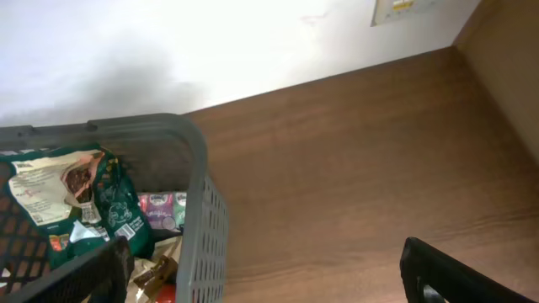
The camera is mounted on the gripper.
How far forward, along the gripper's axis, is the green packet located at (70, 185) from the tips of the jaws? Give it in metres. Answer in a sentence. The green packet located at (70, 185) lies ahead of the gripper tips, along the gripper axis, by 0.278 metres.
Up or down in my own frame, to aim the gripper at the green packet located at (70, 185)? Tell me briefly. You'd move down.
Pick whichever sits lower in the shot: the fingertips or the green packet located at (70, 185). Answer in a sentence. The fingertips are lower in the shot.
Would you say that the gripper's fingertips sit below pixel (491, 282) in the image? No.
